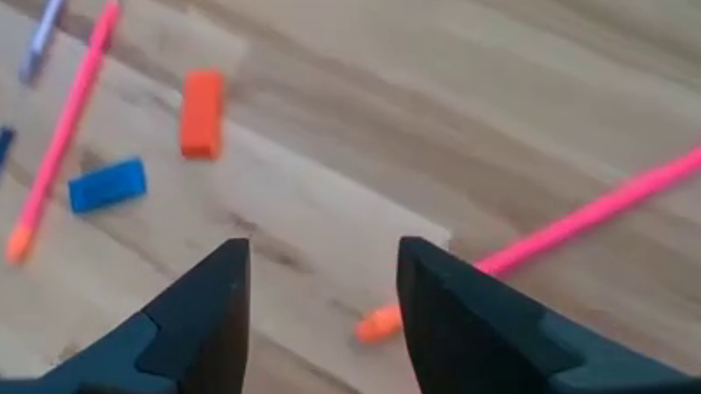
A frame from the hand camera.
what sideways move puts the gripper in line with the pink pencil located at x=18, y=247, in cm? 17 cm to the left
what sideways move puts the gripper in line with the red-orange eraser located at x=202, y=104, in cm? 5 cm to the left
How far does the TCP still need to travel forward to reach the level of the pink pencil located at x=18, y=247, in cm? 22 cm
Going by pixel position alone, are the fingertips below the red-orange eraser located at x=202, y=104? yes
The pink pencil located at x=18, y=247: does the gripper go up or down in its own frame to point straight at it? down
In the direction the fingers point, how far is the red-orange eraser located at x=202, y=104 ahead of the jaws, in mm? 217 mm
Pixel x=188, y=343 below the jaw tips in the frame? yes
